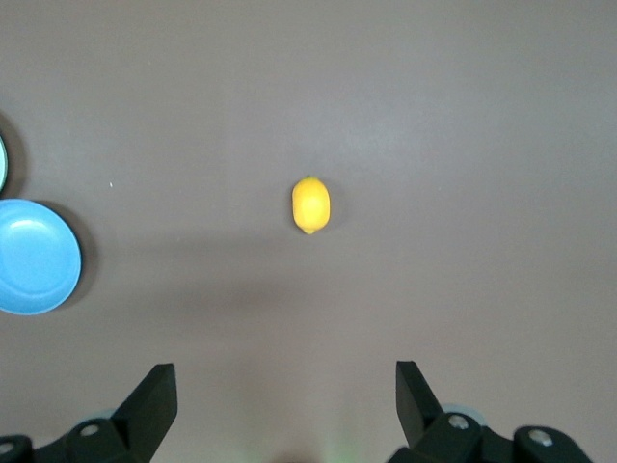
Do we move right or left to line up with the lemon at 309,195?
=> right
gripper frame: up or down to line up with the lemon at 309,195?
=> up
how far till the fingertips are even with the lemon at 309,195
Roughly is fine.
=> 43 centimeters
